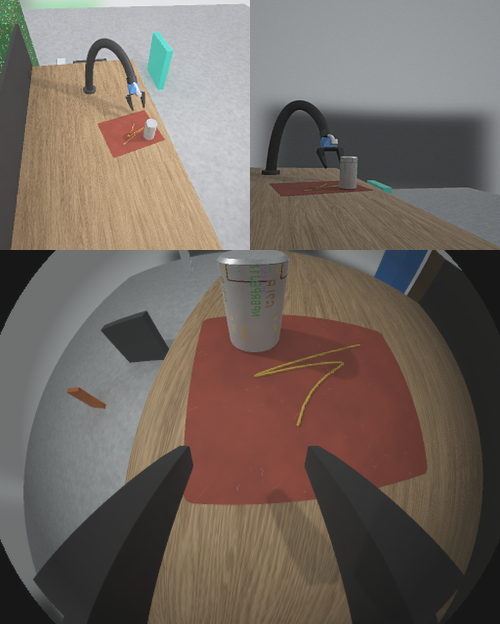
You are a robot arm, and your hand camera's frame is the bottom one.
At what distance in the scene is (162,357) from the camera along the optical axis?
118.0 centimetres

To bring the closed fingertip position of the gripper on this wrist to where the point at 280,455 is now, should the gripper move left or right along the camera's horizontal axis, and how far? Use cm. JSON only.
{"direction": "right", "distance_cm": 3.1}

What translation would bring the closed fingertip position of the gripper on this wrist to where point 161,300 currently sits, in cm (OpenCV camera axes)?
(-121.9, -189.2, 145.1)

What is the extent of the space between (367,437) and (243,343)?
183 mm

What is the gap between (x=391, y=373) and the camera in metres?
0.186

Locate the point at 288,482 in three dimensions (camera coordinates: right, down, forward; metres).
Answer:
(0.037, 0.044, 0.155)

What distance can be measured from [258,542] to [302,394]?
16.3 cm

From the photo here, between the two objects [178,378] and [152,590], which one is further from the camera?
[178,378]

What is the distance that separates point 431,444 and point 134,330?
1540mm

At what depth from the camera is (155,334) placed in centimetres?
93.2

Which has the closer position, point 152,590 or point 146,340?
point 152,590

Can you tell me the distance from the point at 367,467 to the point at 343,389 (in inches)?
3.79

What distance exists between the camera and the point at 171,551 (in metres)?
0.139

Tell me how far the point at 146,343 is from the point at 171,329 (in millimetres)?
494

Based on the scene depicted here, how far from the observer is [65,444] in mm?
1066

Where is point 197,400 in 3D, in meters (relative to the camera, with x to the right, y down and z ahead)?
(-0.059, -0.041, 0.180)

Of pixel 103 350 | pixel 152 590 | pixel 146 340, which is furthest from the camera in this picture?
pixel 103 350

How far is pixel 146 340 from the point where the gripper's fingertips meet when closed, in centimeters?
138.8

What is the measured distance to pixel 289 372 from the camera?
186 millimetres

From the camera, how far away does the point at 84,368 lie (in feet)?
4.380

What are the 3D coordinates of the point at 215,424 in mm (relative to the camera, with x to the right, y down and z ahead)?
(-36, -13, 172)

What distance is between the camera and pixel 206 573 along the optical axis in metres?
0.133

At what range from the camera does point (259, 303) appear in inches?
4.77

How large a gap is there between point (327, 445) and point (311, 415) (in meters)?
0.036

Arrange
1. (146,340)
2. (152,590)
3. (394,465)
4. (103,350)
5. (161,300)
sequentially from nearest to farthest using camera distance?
1. (152,590)
2. (394,465)
3. (146,340)
4. (103,350)
5. (161,300)

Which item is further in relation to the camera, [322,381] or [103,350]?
[103,350]

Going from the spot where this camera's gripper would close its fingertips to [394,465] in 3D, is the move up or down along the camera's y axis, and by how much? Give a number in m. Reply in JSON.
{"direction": "down", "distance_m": 0.024}
